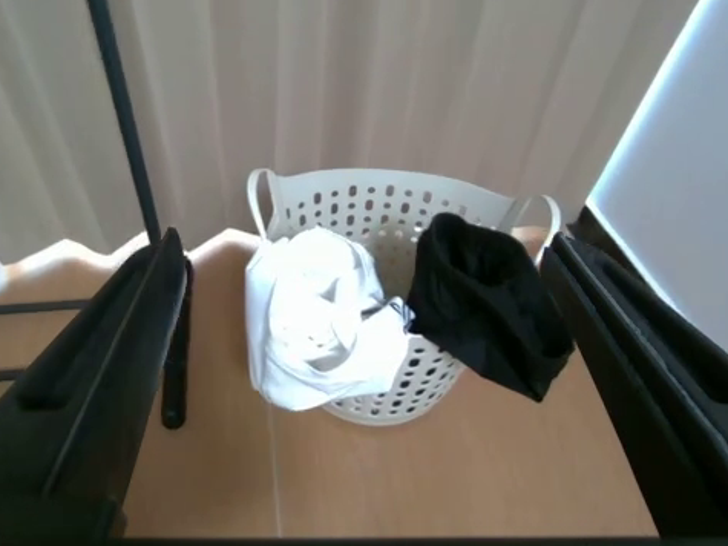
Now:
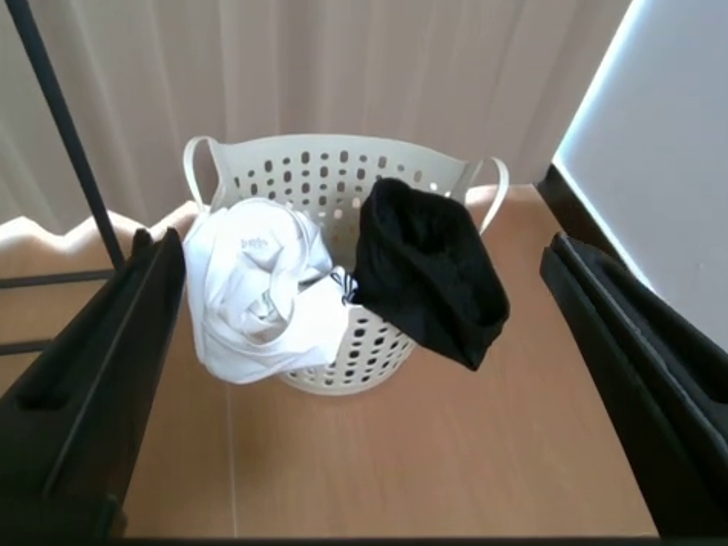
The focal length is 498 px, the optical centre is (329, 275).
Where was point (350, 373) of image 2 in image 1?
[397, 403]
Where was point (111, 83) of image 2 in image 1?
[169, 116]
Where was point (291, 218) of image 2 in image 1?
[350, 248]
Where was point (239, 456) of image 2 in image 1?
[282, 485]
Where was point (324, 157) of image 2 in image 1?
[370, 191]
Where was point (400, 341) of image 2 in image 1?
[450, 372]
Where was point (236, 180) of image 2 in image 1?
[288, 211]
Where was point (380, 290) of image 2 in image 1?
[438, 321]
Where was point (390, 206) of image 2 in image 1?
[445, 239]
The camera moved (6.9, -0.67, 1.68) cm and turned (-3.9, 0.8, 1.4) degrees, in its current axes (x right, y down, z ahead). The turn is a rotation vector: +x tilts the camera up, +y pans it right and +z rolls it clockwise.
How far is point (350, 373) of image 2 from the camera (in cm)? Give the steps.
In image 1: (397, 403)
Lens distortion: small
Without the rotation = (397, 403) rotated by (3.9, -0.8, -1.4) degrees = (392, 366)
Parallax in x = 392 - 350 = 42 px
Pixels from centre = 392 - 329 = 63 px
Depth = (focal length * move right - pixels from centre * move ahead) / parallax = (498 * 6.9 - 63 * 1.68) / 42 = (3436.2 - 105.84) / 42 = 3330.36 / 42 = 79.3 cm
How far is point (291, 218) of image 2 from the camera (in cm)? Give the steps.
In image 1: (350, 248)
Lens distortion: small
Without the rotation = (350, 248) rotated by (3.9, -0.8, -1.4) degrees = (342, 213)
Parallax in x = 342 - 291 = 51 px
Pixels from centre = 342 - 329 = 13 px
Depth = (focal length * move right - pixels from centre * move ahead) / parallax = (498 * 6.9 - 13 * 1.68) / 51 = (3436.2 - 21.84) / 51 = 3414.36 / 51 = 66.9 cm
